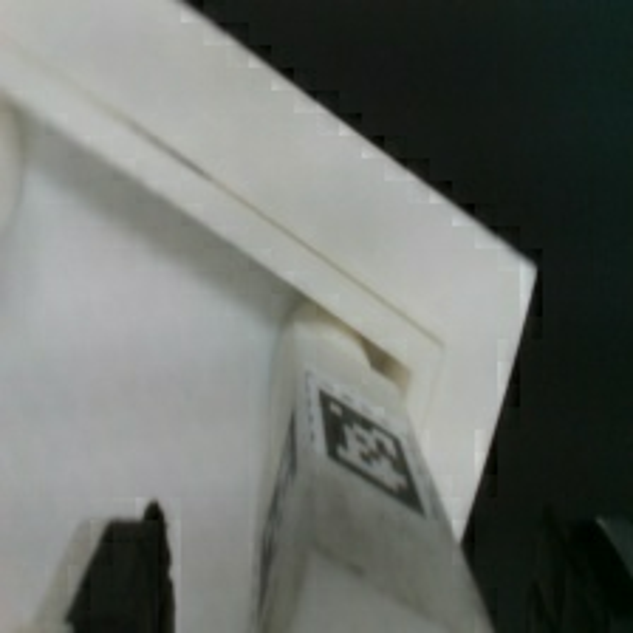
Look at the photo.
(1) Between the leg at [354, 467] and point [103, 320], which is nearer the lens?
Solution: leg at [354, 467]
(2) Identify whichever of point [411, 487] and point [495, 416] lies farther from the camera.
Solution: point [495, 416]
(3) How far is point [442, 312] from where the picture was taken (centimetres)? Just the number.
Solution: 12.5
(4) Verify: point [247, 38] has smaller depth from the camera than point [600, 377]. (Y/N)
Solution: Y
